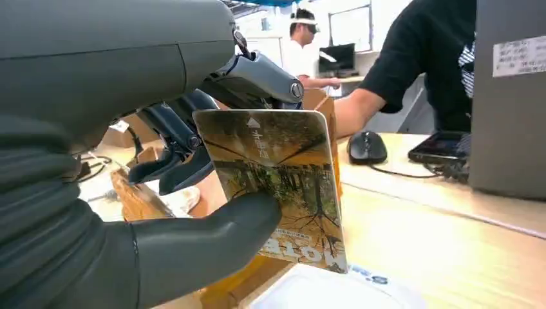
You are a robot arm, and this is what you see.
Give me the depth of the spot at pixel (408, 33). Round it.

approximately 52 cm

